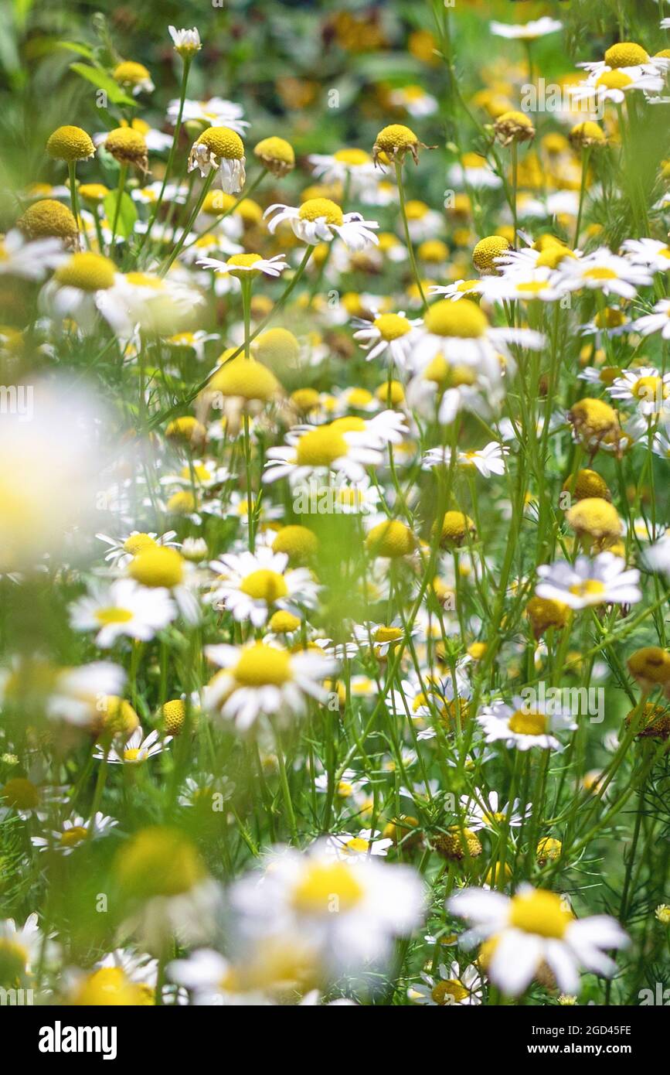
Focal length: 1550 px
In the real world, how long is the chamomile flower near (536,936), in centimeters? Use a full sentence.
Measured end to end, the chamomile flower near (536,936) is approximately 2.2 centimeters.

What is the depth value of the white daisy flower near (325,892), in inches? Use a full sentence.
From the lens, the white daisy flower near (325,892) is about 7.2 inches away.

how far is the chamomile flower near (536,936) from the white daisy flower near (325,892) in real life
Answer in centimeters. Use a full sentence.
The straight-line distance between the white daisy flower near (325,892) and the chamomile flower near (536,936) is 2.9 centimeters.

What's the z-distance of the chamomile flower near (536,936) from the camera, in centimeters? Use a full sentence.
The camera is separated from the chamomile flower near (536,936) by 19.2 centimeters.

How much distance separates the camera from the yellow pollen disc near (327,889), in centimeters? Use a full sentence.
The distance between the lens and the yellow pollen disc near (327,889) is 18.3 centimeters.

